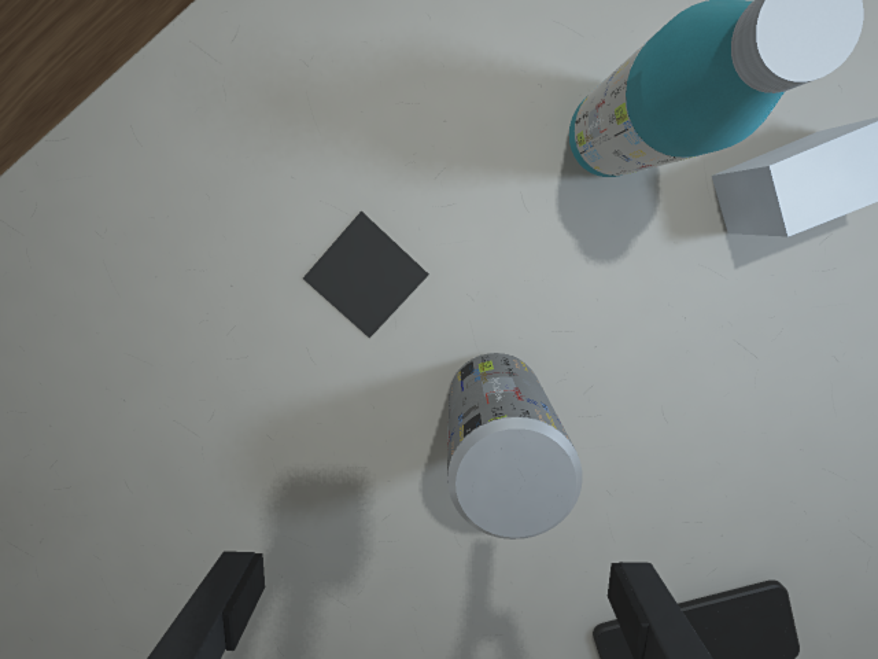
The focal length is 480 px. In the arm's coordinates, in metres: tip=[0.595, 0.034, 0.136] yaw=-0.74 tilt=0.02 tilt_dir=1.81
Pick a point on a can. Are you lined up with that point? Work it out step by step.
Can: pixel (508, 451)
Where the gripper would land: (445, 357)
Gap right in the picture ≈ 0.032 m
Gap up in the picture ≈ -0.010 m
Picture right, in the arm's axes = (cos(yaw), sin(yaw)) = (cos(-0.74), sin(-0.74)) = (0.738, -0.674)
Picture up, in the arm's axes = (-sin(yaw), cos(yaw)) = (0.674, 0.738)
Move = gap right × picture right + gap up × picture up = 0.032 × (0.738, -0.674) + (-0.010) × (0.674, 0.738) = (0.017, -0.029) m
Goal = tip + move = (0.595, 0.034) + (0.017, -0.029) = (0.612, 0.005) m
Length of the move = √(0.017² + (-0.029)²) = 0.034 m
Lined up (within 0.02 m)? 0.034 ≥ 0.02, so no
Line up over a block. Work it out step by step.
Block: pixel (801, 181)
Where the gripper would land: (445, 357)
Gap right in the picture ≈ 0.188 m
Gap up in the picture ≈ 0.120 m
Picture right, in the arm's axes = (cos(yaw), sin(yaw)) = (cos(-0.74), sin(-0.74)) = (0.738, -0.674)
Picture up, in the arm's axes = (-sin(yaw), cos(yaw)) = (0.674, 0.738)
Move = gap right × picture right + gap up × picture up = 0.188 × (0.738, -0.674) + 0.120 × (0.674, 0.738) = (0.220, -0.038) m
Goal = tip + move = (0.595, 0.034) + (0.220, -0.038) = (0.815, -0.004) m
Length of the move = √(0.220² + (-0.038)²) = 0.223 m
Lined up before the move (within 0.02 m)? 0.223 ≥ 0.02, so no
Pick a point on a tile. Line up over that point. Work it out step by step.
Tile: pixel (365, 275)
Where the gripper would land: (445, 357)
Gap right in the picture ≈ -0.057 m
Gap up in the picture ≈ 0.058 m
Picture right, in the arm's axes = (cos(yaw), sin(yaw)) = (cos(-0.74), sin(-0.74)) = (0.738, -0.674)
Picture up, in the arm's axes = (-sin(yaw), cos(yaw)) = (0.674, 0.738)
Move = gap right × picture right + gap up × picture up = -0.057 × (0.738, -0.674) + 0.058 × (0.674, 0.738) = (-0.003, 0.081) m
Goal = tip + move = (0.595, 0.034) + (-0.003, 0.081) = (0.592, 0.115) m
Length of the move = √((-0.003)² + 0.081²) = 0.081 m
Lined up before the move (within 0.02 m)? 0.081 ≥ 0.02, so no
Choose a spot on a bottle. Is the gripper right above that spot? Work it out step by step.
Bottle: pixel (708, 80)
Where the gripper would land: (445, 357)
Gap right in the picture ≈ 0.089 m
Gap up in the picture ≈ 0.145 m
Picture right, in the arm's axes = (cos(yaw), sin(yaw)) = (cos(-0.74), sin(-0.74)) = (0.738, -0.674)
Picture up, in the arm's axes = (-sin(yaw), cos(yaw)) = (0.674, 0.738)
Move = gap right × picture right + gap up × picture up = 0.089 × (0.738, -0.674) + 0.145 × (0.674, 0.738) = (0.163, 0.047) m
Goal = tip + move = (0.595, 0.034) + (0.163, 0.047) = (0.758, 0.081) m
Length of the move = √(0.163² + 0.047²) = 0.170 m
Lined up (within 0.02 m)? 0.170 ≥ 0.02, so no
